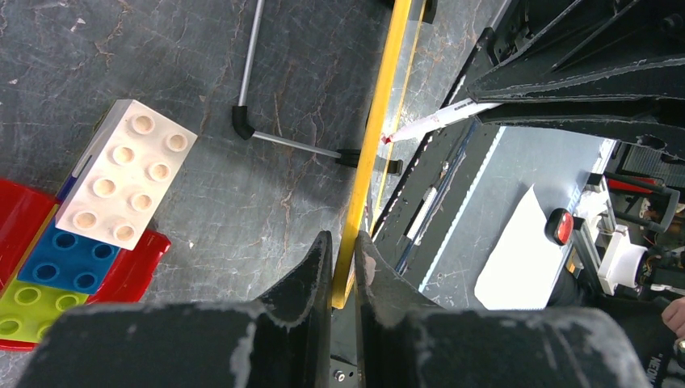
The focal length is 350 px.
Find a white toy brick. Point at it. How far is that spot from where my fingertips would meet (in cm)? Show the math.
Where the fingertips would meet: pixel (343, 239), depth ≈ 14.9 cm
White toy brick: pixel (139, 151), depth ≈ 15.8 cm
Ahead = object depth − fingertip depth = 15.8 − 14.9 = 0.9 cm
Right of the fingertips ≈ -9.3 cm
Down from the fingertips ≈ -3.8 cm
Distance = √(ahead² + right² + down²) = √(0.9² + (-9.3)² + (-3.8)²) = 10.1 cm
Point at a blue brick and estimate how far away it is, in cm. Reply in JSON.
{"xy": [69, 260], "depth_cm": 16.4}
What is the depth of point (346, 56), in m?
0.310
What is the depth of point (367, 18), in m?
0.316
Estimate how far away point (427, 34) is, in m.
0.368
